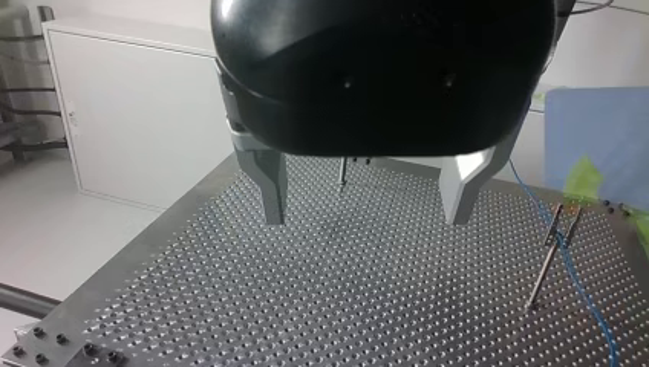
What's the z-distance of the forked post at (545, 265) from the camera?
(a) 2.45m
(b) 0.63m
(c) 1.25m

(b)

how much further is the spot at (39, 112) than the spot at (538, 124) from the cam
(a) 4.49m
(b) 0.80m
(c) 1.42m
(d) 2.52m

(b)

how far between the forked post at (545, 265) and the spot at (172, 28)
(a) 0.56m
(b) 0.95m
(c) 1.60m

(c)

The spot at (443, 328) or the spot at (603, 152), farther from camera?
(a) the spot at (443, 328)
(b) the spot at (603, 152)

(b)

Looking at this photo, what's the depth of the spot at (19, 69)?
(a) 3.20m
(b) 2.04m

(b)

